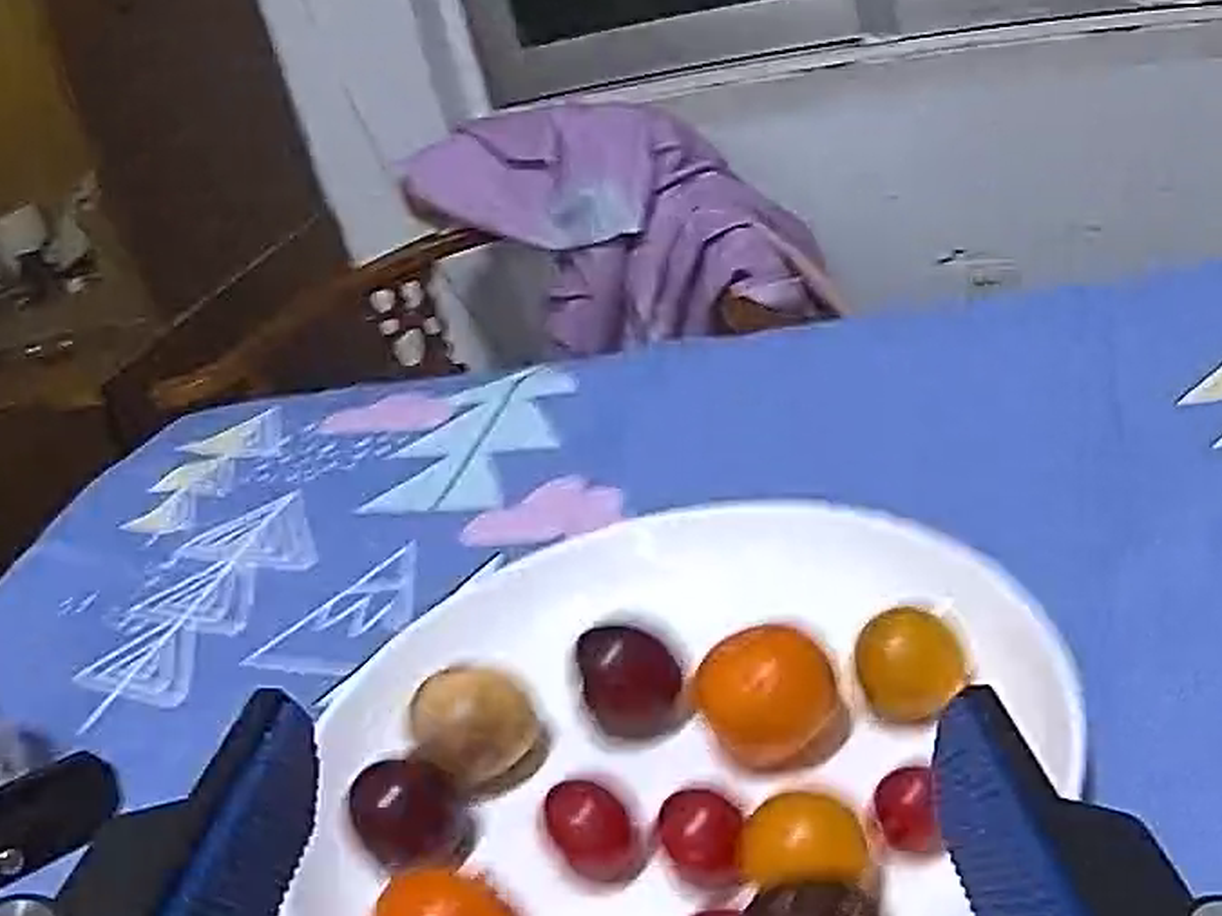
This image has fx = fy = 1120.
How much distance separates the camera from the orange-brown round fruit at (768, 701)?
I'd estimate 330 mm.

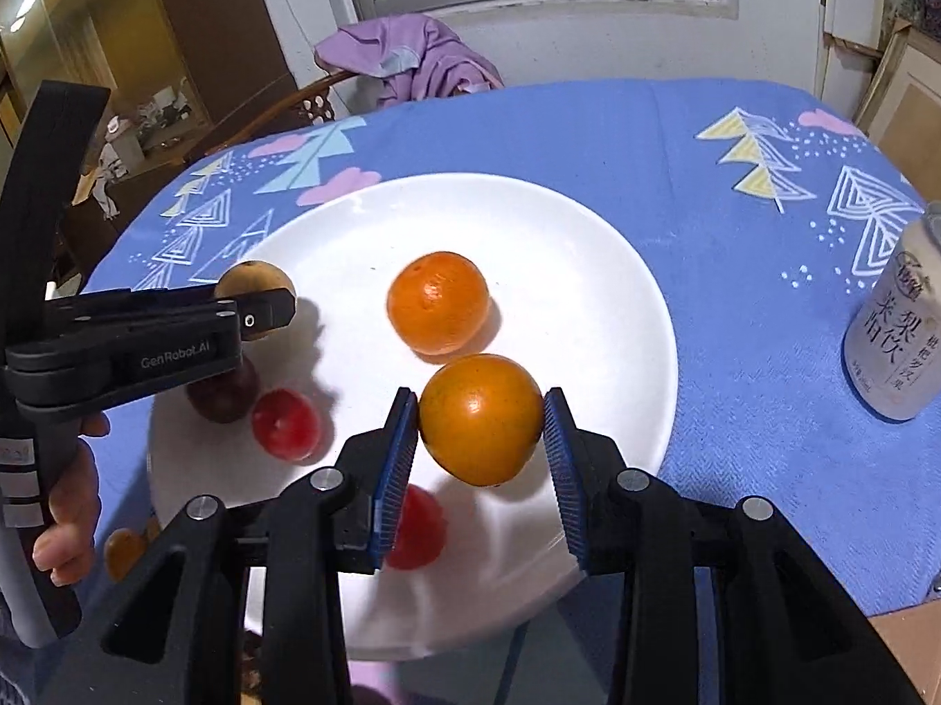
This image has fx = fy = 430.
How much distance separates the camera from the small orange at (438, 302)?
I'd estimate 176 mm.

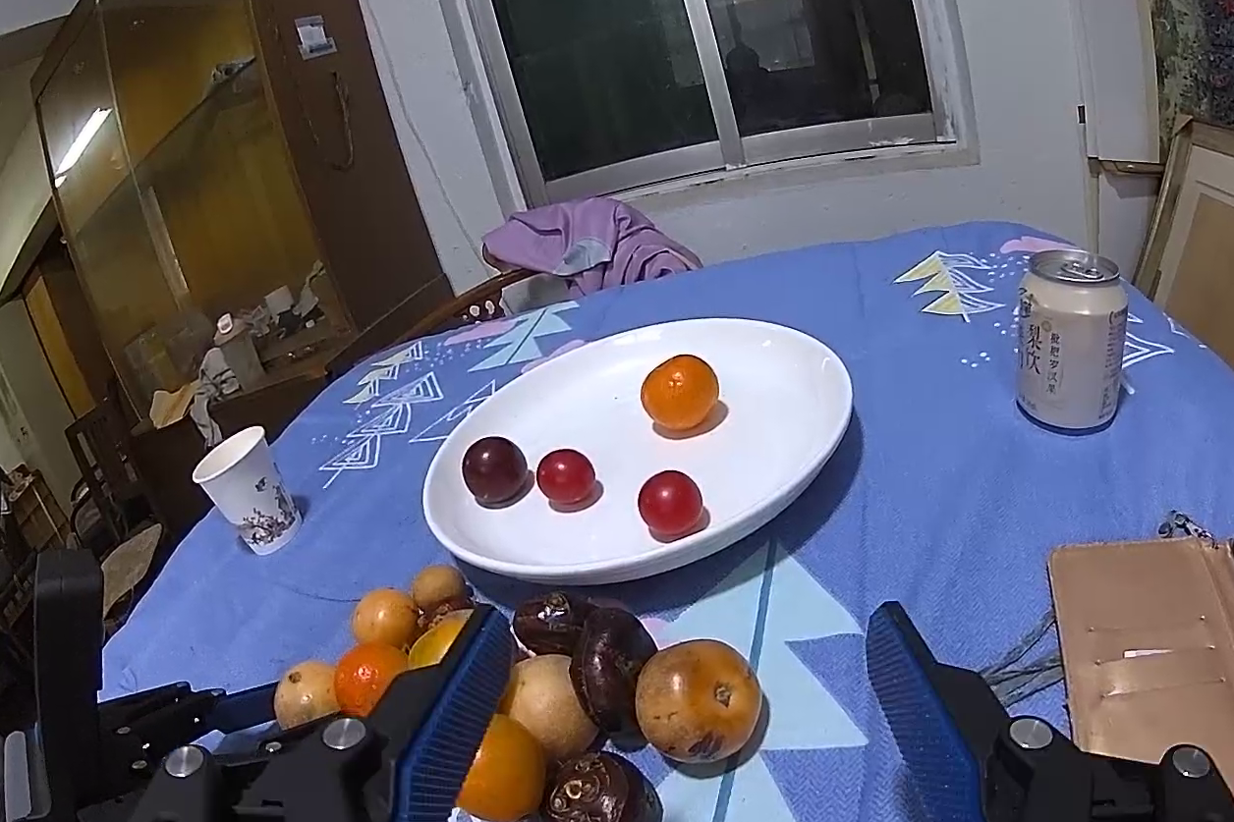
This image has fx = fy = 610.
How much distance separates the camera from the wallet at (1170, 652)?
I'd estimate 166 mm.

